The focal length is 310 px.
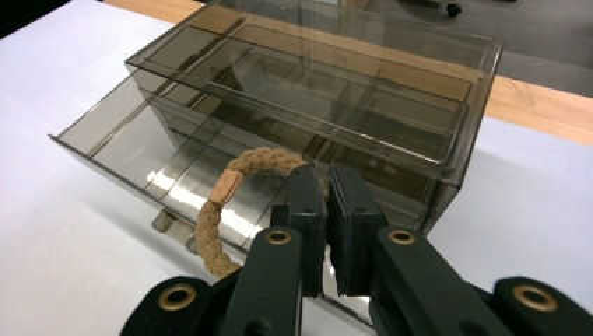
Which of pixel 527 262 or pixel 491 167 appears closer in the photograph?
pixel 527 262

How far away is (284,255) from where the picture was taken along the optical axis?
0.208 ft

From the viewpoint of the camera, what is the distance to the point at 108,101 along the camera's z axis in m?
0.210

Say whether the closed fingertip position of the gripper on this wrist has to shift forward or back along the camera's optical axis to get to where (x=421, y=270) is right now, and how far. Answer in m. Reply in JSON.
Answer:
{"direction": "back", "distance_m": 0.055}

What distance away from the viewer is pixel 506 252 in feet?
0.729

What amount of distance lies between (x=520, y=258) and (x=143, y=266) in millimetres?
284

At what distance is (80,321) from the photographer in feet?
0.710

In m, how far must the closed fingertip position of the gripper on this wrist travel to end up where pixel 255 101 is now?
0.092

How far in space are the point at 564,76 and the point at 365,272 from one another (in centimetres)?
160.3

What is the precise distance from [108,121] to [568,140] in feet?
1.277

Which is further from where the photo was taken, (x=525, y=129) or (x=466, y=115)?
(x=525, y=129)

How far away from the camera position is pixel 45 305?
0.225m

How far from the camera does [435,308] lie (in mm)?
49

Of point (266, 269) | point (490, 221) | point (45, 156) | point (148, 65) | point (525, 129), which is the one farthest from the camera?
point (45, 156)

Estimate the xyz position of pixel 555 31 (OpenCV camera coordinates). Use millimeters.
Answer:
(1191, -624, 1385)

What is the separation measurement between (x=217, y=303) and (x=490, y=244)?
0.766 ft

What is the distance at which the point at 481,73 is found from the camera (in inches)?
7.60

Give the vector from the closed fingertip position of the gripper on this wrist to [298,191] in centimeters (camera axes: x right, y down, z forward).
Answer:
(-0.8, 0.0, -2.6)

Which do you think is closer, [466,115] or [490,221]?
[466,115]

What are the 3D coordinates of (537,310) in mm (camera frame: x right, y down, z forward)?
(40, 24, 51)

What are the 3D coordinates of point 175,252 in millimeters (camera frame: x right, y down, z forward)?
(-96, 68, 242)

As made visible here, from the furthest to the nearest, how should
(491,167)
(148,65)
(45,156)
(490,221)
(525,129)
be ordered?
(45,156) → (525,129) → (491,167) → (490,221) → (148,65)

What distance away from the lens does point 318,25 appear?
248 mm

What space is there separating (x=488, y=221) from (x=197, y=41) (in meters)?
0.273

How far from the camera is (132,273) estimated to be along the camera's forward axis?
9.21 inches

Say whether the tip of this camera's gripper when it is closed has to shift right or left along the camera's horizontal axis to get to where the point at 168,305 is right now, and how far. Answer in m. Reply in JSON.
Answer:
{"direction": "left", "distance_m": 0.031}

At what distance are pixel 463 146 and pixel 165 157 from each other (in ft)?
0.855
